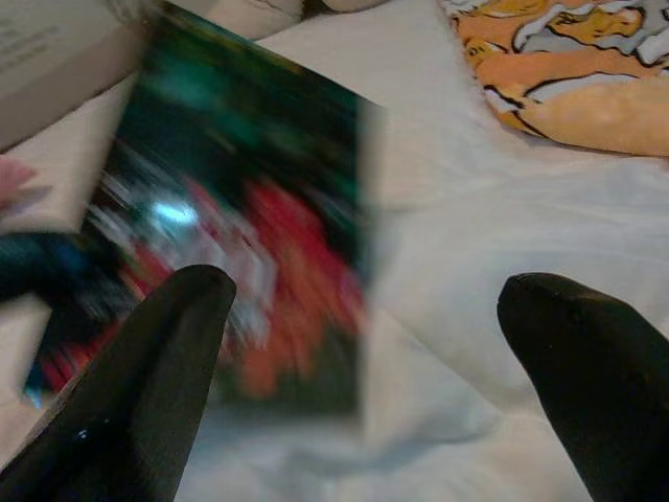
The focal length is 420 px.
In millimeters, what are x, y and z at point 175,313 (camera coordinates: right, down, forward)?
(-27, 11, 73)

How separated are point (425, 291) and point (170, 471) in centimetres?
21.6

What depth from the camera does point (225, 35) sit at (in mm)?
255

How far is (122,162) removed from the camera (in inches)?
7.68

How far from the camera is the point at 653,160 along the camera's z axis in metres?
0.307

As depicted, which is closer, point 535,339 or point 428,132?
point 535,339

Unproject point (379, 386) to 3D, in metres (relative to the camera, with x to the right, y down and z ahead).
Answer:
(0.025, 0.073, 0.225)

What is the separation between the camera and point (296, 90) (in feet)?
0.874

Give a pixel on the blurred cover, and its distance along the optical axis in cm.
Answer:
(247, 210), 21.7 cm

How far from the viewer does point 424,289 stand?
10.66 inches

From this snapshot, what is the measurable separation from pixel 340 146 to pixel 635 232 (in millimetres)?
193

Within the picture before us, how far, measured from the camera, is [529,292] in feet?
0.299

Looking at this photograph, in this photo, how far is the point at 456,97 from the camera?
0.487 meters

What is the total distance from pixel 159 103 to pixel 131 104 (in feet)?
0.044

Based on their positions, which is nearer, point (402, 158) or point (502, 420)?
point (502, 420)

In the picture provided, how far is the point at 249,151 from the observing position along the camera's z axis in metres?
0.230

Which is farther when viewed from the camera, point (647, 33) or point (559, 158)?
point (647, 33)

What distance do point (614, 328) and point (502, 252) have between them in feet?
0.728
